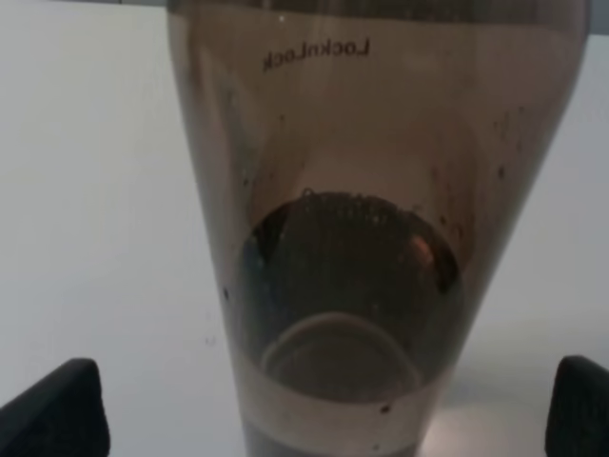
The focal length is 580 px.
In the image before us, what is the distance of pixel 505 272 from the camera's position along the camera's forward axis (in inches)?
10.77

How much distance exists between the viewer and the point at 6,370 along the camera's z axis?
0.760ft

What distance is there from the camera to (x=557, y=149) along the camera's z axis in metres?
0.329

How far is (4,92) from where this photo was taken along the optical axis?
0.344m

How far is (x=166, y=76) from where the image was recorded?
359mm
